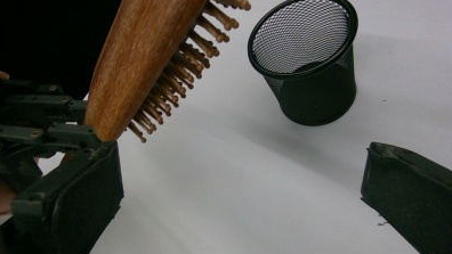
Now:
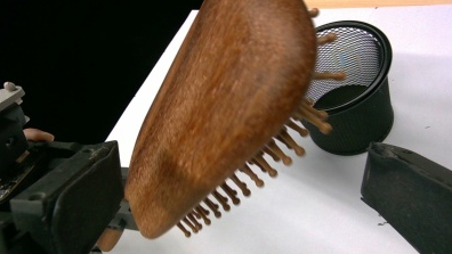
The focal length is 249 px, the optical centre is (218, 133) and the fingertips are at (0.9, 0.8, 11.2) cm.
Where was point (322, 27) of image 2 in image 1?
out of view
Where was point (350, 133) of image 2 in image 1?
[316, 102]
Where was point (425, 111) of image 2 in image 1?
[383, 86]
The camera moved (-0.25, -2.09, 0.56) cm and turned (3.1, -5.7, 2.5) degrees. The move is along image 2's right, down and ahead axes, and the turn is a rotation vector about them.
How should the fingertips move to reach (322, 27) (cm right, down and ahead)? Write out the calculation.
Match in image 1: out of view, so can't triangulate
Depth ≈ 21.5 cm
Right of the camera = (x − centre x) × depth ÷ focal length = (322 − 218) × 21.5 ÷ 249 = 9.0 cm
Down from the camera = (y − centre y) × depth ÷ focal length = (27 − 133) × 21.5 ÷ 249 = -9.2 cm
From the fingertips = (right, down, depth) − fingertips = (9.0, -9.2, 21.5) − (0.9, 0.8, 11.2) = (8.1, -10.0, 10.3) cm
Between the fingers? no
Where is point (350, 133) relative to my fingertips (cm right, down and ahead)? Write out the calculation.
Match in image 1: (316, 102)
Lens distortion: small
With the camera's turn undone = (316, 102) rotated by (-3.1, 5.7, -2.5) degrees = (344, 110)
Shift in y = 110 − 133 = -23 px
Pixels from centre = 110 − 133 = -23 px
Depth = (focal length × move down − pixels from centre × move ahead) ÷ shift = (249 × (-2.09) − (-23) × 0.56) ÷ (-23) = (-520.41 − (-12.88)) ÷ (-23) = -507.53 ÷ (-23) = 22.1 cm
Right of the camera = (x − centre x) × depth ÷ focal length = (350 − 218) × 22.1 ÷ 249 = 11.7 cm
Down from the camera = (y − centre y) × depth ÷ focal length = (133 − 133) × 22.1 ÷ 249 = 0.0 cm
From the fingertips = (right, down, depth) − fingertips = (11.7, 0.0, 22.1) − (0.9, 0.8, 11.2) = (10.8, -0.8, 10.9) cm
Between the fingers? no
